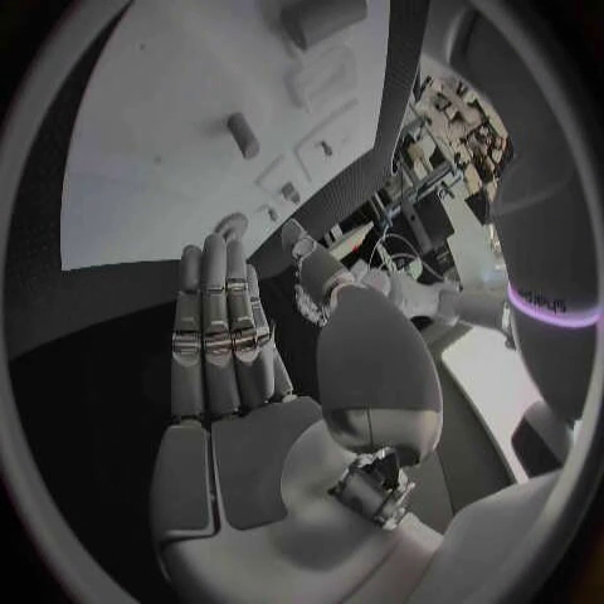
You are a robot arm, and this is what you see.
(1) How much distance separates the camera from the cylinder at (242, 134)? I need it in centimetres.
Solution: 10.9 cm
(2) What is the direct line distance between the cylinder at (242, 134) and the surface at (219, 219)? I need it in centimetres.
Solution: 14.4 cm
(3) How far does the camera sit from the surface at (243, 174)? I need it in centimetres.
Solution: 18.8 cm
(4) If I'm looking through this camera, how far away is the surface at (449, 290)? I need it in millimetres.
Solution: 384 mm
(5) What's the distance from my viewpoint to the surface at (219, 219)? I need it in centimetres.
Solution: 23.1 cm
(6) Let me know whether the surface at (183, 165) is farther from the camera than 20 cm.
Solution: no
